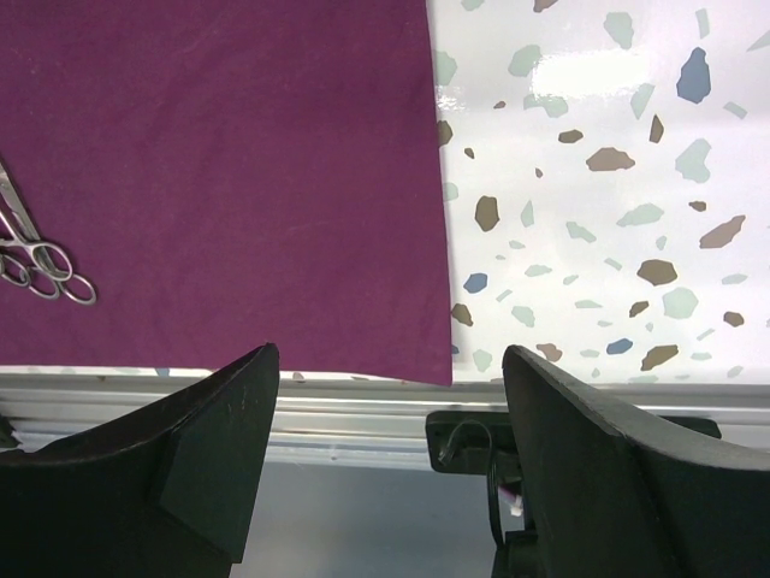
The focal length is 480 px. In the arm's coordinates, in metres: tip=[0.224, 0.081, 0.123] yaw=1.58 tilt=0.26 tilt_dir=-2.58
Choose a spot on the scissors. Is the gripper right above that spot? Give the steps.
Scissors: pixel (57, 273)
Going straight down, the gripper lands at: (423, 195)
Error right in the picture ≈ -0.240 m
Error up in the picture ≈ -0.070 m
Picture right, in the arm's axes = (cos(yaw), sin(yaw)) = (cos(1.58), sin(1.58)) = (-0.009, 1.000)
Picture up, in the arm's axes = (-sin(yaw), cos(yaw)) = (-1.000, -0.009)
Move = error right * picture right + error up * picture up = -0.240 * (-0.009, 1.000) + (-0.070) * (-1.000, -0.009) = (0.072, -0.239) m
Goal = tip + move = (0.224, 0.081) + (0.072, -0.239) = (0.296, -0.158) m
Length of the move = sqrt(0.072^2 + (-0.239)^2) = 0.250 m
Lined up (within 0.02 m)? 0.250 >= 0.02, so no
